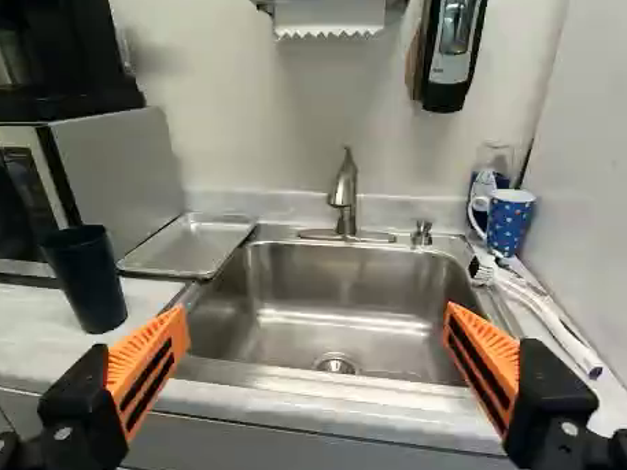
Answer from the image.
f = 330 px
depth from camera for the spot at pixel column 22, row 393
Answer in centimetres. 49.0
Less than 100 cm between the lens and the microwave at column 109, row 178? yes
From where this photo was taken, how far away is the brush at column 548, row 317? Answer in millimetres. 546
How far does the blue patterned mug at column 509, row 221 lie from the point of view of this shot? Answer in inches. 28.5
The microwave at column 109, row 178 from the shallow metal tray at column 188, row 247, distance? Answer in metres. 0.242
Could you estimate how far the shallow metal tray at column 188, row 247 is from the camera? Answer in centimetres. 83.5
